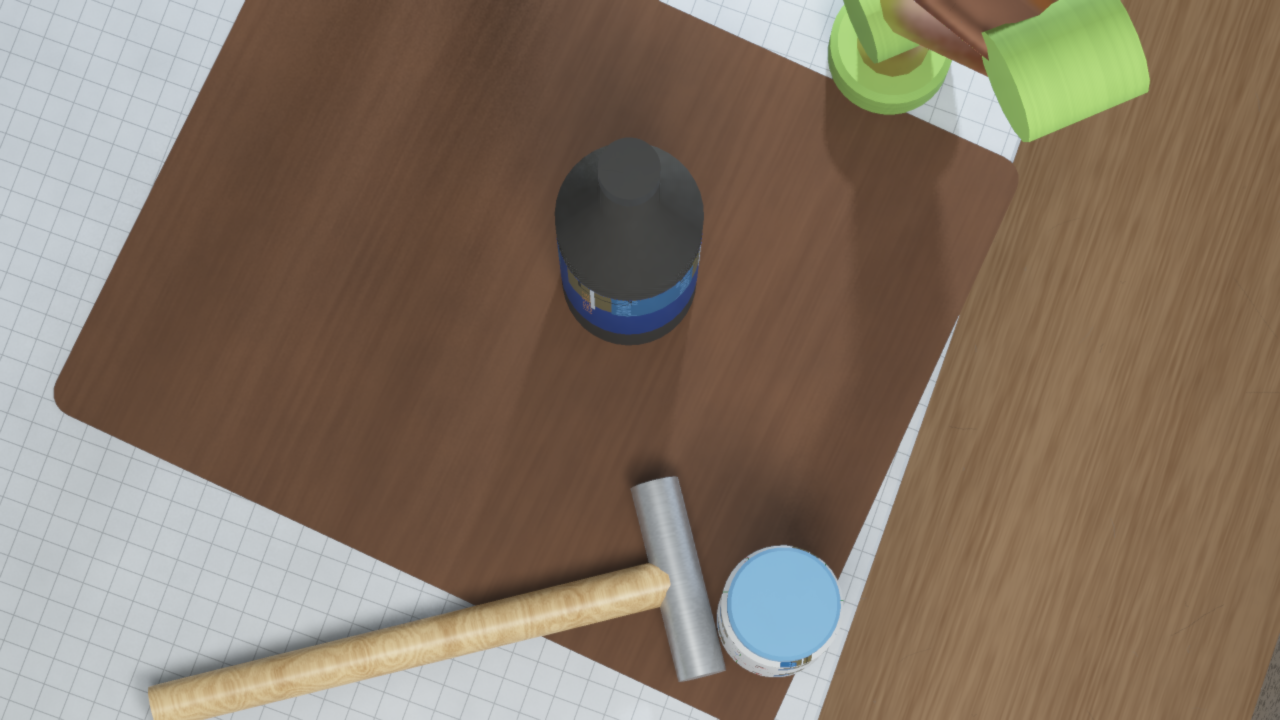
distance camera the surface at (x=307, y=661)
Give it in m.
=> Looks like 1.80 meters.
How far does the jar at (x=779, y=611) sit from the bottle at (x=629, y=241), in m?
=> Around 0.22 meters, point to point.
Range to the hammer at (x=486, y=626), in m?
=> That's 1.80 meters.
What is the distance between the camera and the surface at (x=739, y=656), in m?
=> The camera is 1.77 meters from the surface at (x=739, y=656).
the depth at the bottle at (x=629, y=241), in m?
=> It's 1.63 meters away.
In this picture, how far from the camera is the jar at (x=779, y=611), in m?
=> Maybe 1.71 meters.
